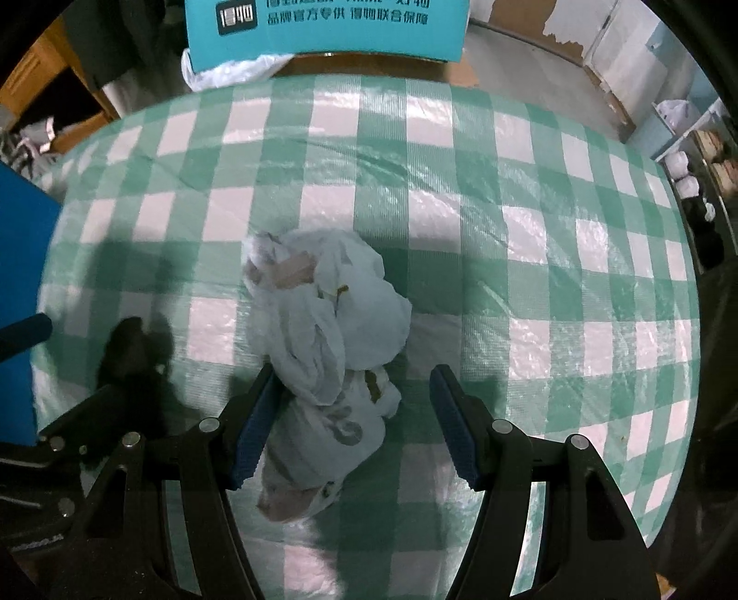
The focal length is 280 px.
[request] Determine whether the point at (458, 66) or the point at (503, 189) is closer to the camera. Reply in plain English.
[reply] Looks like the point at (503, 189).
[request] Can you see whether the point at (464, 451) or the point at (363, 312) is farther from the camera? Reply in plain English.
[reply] The more distant is the point at (363, 312).
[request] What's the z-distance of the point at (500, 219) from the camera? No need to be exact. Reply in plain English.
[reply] Roughly 146 mm from the viewpoint.
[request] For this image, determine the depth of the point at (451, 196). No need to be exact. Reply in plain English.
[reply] About 148 mm.
